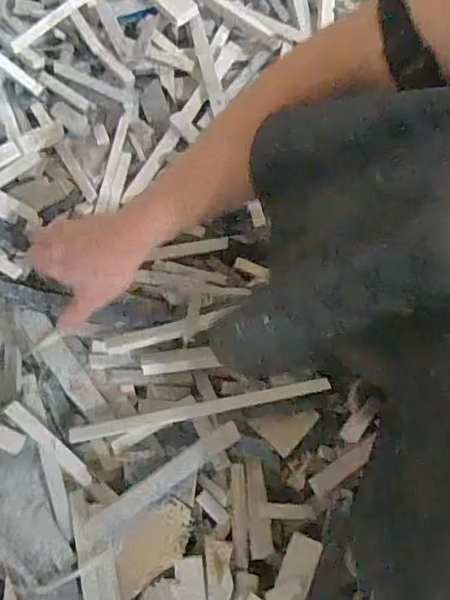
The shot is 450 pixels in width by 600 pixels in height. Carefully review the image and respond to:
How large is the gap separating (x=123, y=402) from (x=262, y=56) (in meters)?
0.47

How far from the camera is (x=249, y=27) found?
65.0 centimetres

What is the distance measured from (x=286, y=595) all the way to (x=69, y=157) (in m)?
0.53

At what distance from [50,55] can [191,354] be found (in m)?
0.42

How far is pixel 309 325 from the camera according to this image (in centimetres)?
53.6

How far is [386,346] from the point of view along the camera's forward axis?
52.6cm

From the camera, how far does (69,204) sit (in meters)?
0.58

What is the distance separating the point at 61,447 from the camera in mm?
493

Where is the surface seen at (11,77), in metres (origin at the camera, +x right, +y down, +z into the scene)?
(-0.263, -0.274, 0.589)

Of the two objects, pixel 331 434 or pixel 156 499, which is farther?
pixel 331 434

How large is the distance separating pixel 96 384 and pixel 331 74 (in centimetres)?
39.3

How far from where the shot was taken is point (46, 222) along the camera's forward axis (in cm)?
56.3

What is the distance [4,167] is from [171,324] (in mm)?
269

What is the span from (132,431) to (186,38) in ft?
1.64

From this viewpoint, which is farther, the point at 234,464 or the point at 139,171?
the point at 139,171

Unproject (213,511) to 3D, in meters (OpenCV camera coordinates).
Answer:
(-0.012, 0.214, 0.512)

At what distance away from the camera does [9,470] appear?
0.48m

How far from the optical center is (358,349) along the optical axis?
0.53m

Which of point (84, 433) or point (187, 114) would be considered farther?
point (187, 114)

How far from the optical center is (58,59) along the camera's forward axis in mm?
617

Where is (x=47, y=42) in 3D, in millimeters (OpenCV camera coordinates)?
(-229, -333, 618)

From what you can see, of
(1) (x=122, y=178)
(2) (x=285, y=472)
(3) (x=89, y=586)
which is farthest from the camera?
(1) (x=122, y=178)

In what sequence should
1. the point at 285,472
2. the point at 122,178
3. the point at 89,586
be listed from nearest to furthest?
the point at 89,586, the point at 285,472, the point at 122,178
